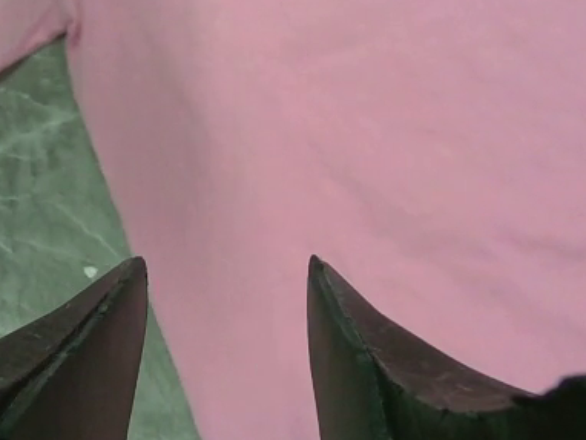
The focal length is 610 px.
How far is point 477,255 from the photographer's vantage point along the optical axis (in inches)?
11.79

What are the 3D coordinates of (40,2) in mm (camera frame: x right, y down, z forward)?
(-148, -128, 338)

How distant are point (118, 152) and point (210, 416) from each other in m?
0.147

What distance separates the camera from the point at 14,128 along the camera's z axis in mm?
332

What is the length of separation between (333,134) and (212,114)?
66 mm

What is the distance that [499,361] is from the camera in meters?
0.295

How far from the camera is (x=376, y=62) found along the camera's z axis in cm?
31.3

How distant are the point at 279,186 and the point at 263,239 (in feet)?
0.095

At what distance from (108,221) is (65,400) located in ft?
0.812

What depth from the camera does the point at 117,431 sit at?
0.387 feet

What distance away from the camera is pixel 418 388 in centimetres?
7.5

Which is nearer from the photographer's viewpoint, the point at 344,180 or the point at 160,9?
the point at 344,180

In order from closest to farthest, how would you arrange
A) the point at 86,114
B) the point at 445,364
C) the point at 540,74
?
the point at 445,364
the point at 540,74
the point at 86,114

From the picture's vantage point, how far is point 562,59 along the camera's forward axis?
305 mm

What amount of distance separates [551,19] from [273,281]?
0.627 ft

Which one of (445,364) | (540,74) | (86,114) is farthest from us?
(86,114)

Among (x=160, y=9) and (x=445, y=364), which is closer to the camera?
(x=445, y=364)

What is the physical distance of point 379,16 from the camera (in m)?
0.316

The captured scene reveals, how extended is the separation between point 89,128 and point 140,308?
0.213 meters

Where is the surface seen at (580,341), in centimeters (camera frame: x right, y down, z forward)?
(13.3, 5.6, 29.2)

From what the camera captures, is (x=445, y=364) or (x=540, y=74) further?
(x=540, y=74)

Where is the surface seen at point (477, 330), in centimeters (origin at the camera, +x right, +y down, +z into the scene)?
(8.8, 5.2, 29.7)

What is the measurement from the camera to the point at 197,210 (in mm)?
316
